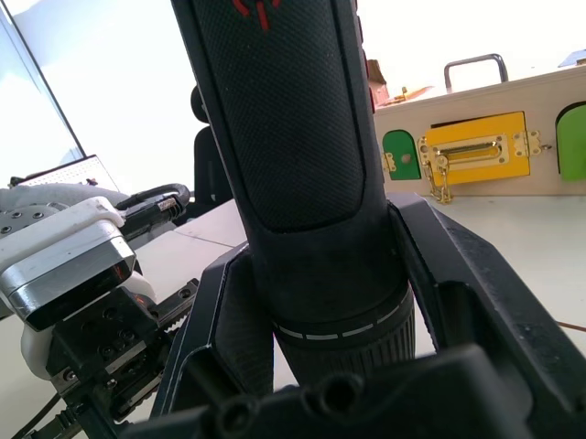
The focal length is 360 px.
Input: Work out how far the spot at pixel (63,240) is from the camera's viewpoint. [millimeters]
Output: 126 mm
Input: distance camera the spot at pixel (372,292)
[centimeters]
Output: 7.5 cm
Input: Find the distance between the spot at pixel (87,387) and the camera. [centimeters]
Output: 14.5 cm
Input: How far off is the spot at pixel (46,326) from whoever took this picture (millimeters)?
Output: 125 mm
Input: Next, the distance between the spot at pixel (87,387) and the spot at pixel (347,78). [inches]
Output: 6.2 in
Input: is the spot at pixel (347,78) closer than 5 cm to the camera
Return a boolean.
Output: false
